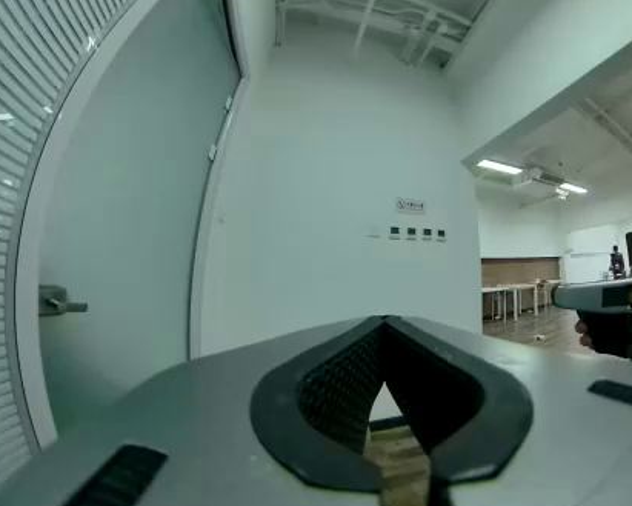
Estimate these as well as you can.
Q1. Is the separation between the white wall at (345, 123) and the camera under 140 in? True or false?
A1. true

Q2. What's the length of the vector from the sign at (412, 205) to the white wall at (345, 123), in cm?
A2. roughly 78.3 cm

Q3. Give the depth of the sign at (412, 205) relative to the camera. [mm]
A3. roughly 1528 mm

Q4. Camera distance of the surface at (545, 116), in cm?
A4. roughly 75.5 cm

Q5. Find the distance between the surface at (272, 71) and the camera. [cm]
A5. roughly 148.0 cm

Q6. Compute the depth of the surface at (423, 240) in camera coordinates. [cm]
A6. roughly 152.8 cm

